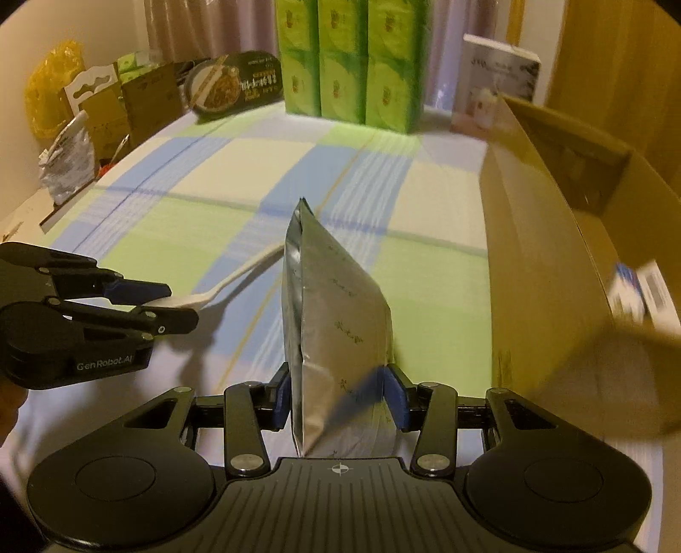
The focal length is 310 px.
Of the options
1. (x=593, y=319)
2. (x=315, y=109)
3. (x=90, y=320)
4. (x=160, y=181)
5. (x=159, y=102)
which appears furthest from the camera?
(x=159, y=102)

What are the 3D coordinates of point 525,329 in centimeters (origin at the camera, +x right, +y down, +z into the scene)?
(11.1, 2.1, 16.6)

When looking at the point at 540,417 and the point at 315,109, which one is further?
the point at 315,109

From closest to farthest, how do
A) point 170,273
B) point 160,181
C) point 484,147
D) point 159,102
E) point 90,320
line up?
point 90,320 → point 170,273 → point 160,181 → point 484,147 → point 159,102

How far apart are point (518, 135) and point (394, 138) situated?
11.04 inches

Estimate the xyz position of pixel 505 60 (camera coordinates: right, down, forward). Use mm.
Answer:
(262, -369, 350)

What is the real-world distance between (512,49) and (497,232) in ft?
1.232

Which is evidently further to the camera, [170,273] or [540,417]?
[170,273]

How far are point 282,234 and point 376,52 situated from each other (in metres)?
0.335

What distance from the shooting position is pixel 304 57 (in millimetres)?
428

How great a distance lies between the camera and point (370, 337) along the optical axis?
0.133 m

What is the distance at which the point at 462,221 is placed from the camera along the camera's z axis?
0.327 metres

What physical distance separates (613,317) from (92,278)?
28.1 cm

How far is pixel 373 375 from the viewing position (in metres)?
0.126

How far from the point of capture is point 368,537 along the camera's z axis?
1.52 inches

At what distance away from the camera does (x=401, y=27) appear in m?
0.332

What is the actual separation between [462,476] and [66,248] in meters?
0.470

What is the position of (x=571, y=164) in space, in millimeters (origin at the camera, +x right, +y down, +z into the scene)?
(303, -169, 308)

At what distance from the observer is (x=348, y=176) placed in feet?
1.244

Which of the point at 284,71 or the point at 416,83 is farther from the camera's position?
the point at 284,71

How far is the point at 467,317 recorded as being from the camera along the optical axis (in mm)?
247

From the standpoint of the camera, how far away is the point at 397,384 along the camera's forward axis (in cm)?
11.1

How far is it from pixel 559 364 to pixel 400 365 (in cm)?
11.8
